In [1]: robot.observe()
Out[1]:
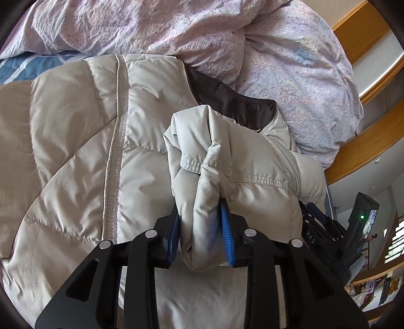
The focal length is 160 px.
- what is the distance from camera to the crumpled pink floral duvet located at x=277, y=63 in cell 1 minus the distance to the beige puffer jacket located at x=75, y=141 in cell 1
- 14.6cm.
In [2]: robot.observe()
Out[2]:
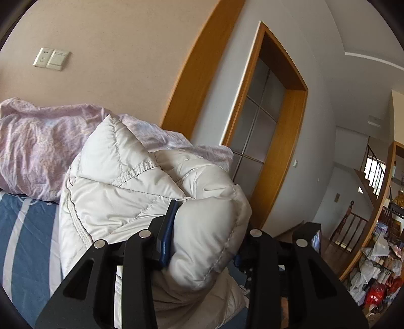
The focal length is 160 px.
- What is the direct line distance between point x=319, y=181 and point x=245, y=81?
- 318.9cm.
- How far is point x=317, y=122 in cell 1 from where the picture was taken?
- 30.6cm.
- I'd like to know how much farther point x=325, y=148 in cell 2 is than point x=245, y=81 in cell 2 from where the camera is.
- 164.6cm.
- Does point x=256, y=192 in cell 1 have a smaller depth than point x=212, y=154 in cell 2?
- Yes.
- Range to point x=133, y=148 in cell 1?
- 13.0cm.
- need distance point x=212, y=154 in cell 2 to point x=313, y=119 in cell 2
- 178.7cm.
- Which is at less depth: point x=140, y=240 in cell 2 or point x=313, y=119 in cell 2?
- Point x=140, y=240 in cell 2.
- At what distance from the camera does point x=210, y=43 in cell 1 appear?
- 17.9cm.
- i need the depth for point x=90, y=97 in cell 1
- 11.8cm.
